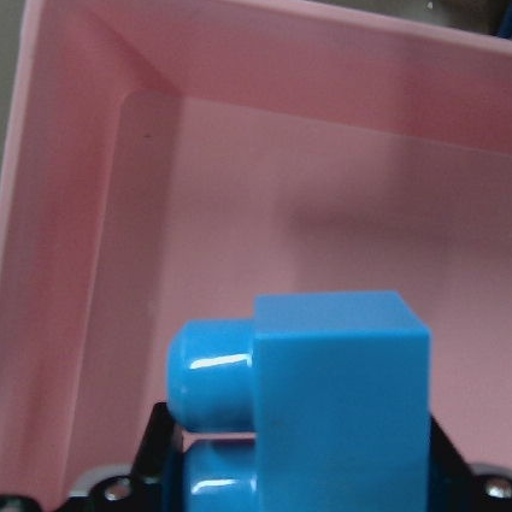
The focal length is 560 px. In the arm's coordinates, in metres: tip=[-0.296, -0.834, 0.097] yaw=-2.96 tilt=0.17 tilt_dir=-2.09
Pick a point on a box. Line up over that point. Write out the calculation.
Box: pixel (221, 145)
Where the gripper would land: (295, 425)
Error right in the picture ≈ -0.016 m
Error up in the picture ≈ 0.095 m
Picture right, in the arm's axes = (cos(yaw), sin(yaw)) = (cos(-2.96), sin(-2.96)) = (-0.984, -0.181)
Picture up, in the arm's axes = (-sin(yaw), cos(yaw)) = (0.181, -0.984)
Move = error right × picture right + error up × picture up = -0.016 × (-0.984, -0.181) + 0.095 × (0.181, -0.984) = (0.033, -0.091) m
New position = tip + move = (-0.296, -0.834) + (0.033, -0.091) = (-0.263, -0.925) m
Length of the move = √(0.033² + (-0.091)²) = 0.097 m
Lined up already (within 0.02 m)? 0.097 ≥ 0.02, so no
